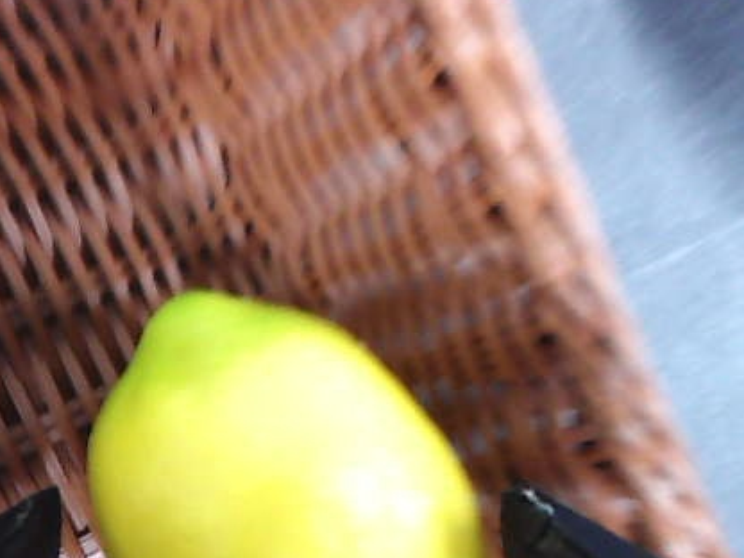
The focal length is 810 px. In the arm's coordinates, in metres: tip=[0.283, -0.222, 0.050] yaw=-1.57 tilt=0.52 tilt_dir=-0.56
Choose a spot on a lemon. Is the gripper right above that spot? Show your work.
Lemon: pixel (290, 526)
Going straight down, the gripper lands at: (285, 512)
Error right in the picture: about -0.006 m
Error up in the picture: about 0.001 m
Picture right, in the arm's axes = (cos(yaw), sin(yaw)) = (cos(-1.57), sin(-1.57)) = (0.001, -1.000)
Picture up, in the arm's axes = (-sin(yaw), cos(yaw)) = (1.000, 0.001)
Move = error right * picture right + error up * picture up = -0.006 * (0.001, -1.000) + 0.001 * (1.000, 0.001) = (0.001, 0.006) m
Goal = tip + move = (0.283, -0.222) + (0.001, 0.006) = (0.284, -0.216) m
Distance to move = sqrt(0.001^2 + 0.006^2) = 0.006 m
Lined up (within 0.02 m)? 0.006 < 0.02, so yes
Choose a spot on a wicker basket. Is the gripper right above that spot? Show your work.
Wicker basket: pixel (54, 122)
Going straight down, the gripper lands at: (285, 512)
Error right in the picture: about -0.036 m
Error up in the picture: about 0.070 m
Picture right, in the arm's axes = (cos(yaw), sin(yaw)) = (cos(-1.57), sin(-1.57)) = (0.001, -1.000)
Picture up, in the arm's axes = (-sin(yaw), cos(yaw)) = (1.000, 0.001)
Move = error right * picture right + error up * picture up = -0.036 * (0.001, -1.000) + 0.070 * (1.000, 0.001) = (0.070, 0.036) m
Goal = tip + move = (0.283, -0.222) + (0.070, 0.036) = (0.353, -0.186) m
Distance to move = sqrt(0.070^2 + 0.036^2) = 0.079 m
Lined up (within 0.02 m)? 0.079 >= 0.02, so no
